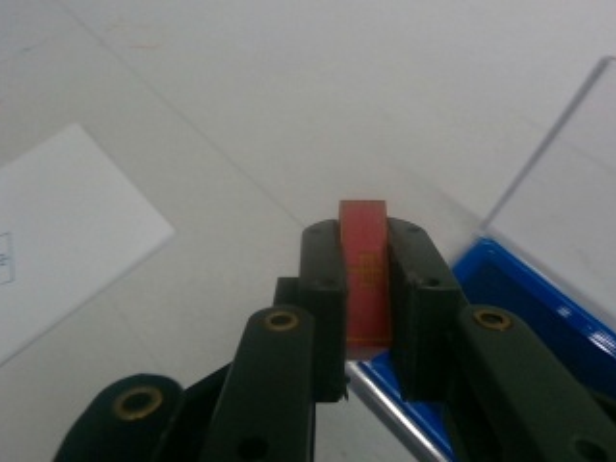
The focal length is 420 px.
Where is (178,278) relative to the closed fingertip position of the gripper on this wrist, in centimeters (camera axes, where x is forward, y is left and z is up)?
(8.9, 7.4, -1.6)

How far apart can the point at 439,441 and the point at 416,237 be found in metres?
0.090

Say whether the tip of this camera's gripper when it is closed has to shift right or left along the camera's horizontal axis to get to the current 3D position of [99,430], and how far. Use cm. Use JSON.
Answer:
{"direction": "left", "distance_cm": 3.9}

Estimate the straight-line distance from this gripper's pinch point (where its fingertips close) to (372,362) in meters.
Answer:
0.066

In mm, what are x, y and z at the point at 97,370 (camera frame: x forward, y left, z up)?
(181, 90, -60)

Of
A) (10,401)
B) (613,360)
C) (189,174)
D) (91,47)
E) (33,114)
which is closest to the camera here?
(613,360)

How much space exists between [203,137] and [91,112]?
7.6 cm

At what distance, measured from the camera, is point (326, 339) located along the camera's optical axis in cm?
7.8

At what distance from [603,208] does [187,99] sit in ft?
0.798

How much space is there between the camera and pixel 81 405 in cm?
17.4

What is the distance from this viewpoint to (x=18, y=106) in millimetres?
269

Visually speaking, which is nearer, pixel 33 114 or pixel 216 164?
pixel 216 164

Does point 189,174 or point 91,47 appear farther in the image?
point 91,47

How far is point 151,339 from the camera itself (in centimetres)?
18.6

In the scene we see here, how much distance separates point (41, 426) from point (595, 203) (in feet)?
0.899

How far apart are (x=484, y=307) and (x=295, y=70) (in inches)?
9.22

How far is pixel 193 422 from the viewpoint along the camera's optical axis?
0.199 feet

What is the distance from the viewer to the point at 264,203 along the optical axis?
220 millimetres

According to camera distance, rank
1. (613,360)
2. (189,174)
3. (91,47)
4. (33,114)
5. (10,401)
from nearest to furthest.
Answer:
(613,360), (10,401), (189,174), (33,114), (91,47)

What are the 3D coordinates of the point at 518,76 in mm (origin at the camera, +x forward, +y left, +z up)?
(261, -135, 99)

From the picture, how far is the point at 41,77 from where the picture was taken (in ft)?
0.922

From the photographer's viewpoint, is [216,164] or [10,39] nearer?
[216,164]

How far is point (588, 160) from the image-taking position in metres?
0.223

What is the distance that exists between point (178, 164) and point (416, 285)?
192mm

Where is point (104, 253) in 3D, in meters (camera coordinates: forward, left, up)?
(0.209, 0.100, -0.011)

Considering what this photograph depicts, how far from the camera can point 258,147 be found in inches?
9.45

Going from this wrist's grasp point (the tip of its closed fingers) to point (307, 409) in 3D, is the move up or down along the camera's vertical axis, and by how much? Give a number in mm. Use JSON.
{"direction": "down", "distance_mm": 16}
